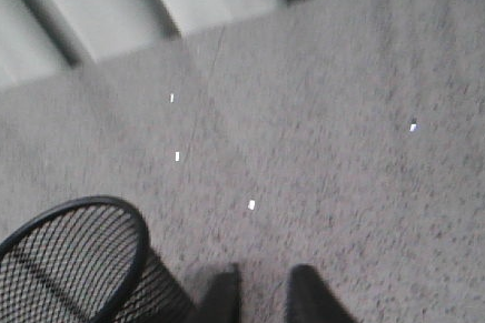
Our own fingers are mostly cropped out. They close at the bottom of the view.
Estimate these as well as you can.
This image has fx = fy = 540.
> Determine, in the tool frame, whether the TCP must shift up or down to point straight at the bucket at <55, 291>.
Down.
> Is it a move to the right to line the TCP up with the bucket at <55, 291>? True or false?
False.
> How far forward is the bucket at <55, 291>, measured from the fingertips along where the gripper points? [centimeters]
Roughly 14.6 centimeters.
